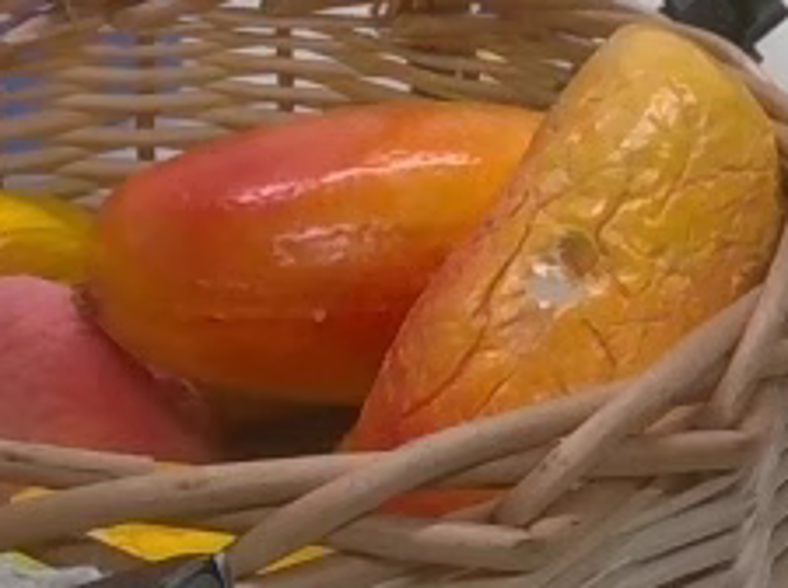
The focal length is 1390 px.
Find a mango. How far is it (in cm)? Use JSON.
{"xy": [271, 253], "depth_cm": 22.7}
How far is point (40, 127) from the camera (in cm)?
27.6
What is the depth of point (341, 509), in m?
0.145
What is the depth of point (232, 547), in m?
0.144
